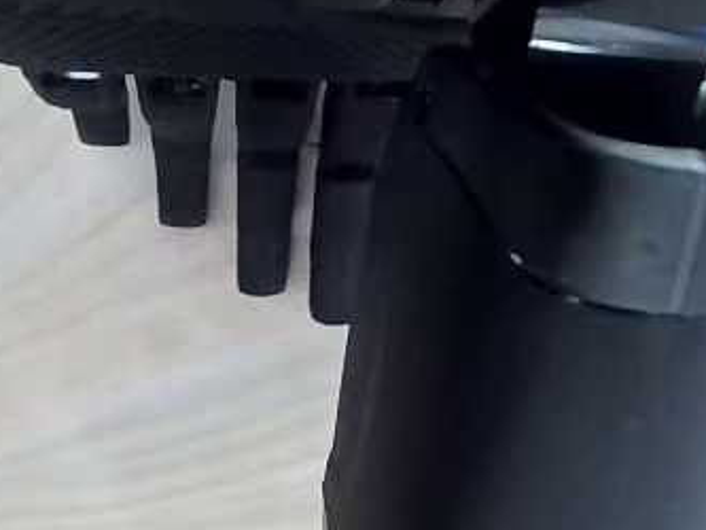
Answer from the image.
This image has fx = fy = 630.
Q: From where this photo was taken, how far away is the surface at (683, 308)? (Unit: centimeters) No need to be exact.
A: 4cm
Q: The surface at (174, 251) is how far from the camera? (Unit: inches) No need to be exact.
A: 8in
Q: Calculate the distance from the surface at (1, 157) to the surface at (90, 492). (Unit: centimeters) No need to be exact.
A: 14cm
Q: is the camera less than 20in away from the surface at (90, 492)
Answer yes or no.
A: Yes
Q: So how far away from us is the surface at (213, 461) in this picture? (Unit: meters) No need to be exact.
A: 0.23m
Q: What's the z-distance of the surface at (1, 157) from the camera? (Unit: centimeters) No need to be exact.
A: 21cm
